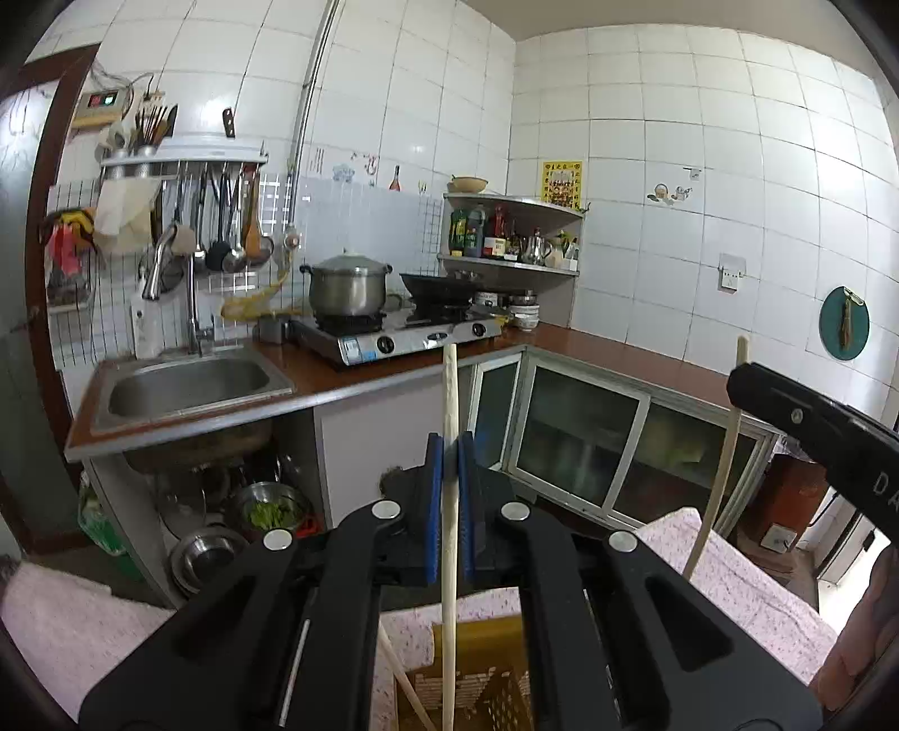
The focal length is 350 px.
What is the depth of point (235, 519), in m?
0.856
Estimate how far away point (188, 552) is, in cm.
70.5
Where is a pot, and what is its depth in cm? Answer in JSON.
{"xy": [348, 285], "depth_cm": 96.1}
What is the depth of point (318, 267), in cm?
93.8
